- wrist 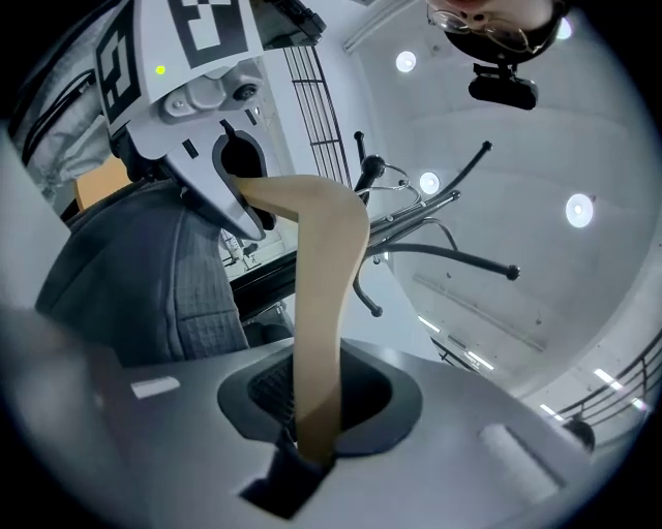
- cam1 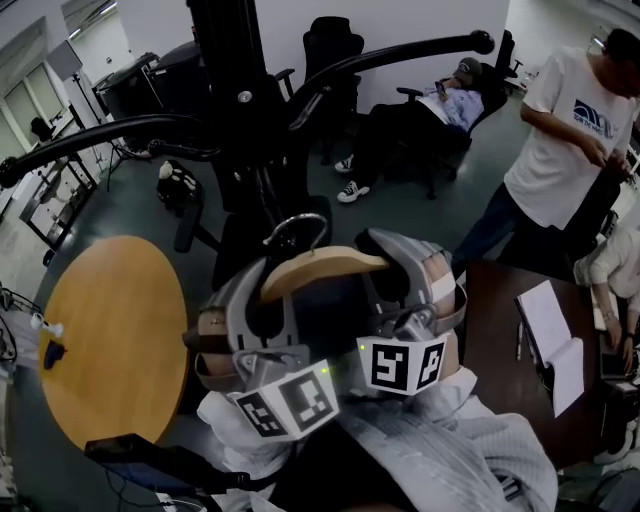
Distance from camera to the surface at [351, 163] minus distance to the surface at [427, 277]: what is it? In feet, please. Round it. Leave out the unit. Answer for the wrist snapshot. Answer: -6
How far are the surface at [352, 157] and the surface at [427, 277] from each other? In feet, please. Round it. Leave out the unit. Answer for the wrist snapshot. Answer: 16
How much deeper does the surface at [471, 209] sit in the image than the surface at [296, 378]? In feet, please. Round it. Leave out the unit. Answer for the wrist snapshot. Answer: 10
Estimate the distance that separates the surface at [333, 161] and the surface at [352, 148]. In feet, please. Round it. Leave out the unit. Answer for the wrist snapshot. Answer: 2
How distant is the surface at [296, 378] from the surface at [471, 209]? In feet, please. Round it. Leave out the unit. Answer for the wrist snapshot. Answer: 17
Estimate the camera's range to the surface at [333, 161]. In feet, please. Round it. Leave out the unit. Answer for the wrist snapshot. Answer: 11
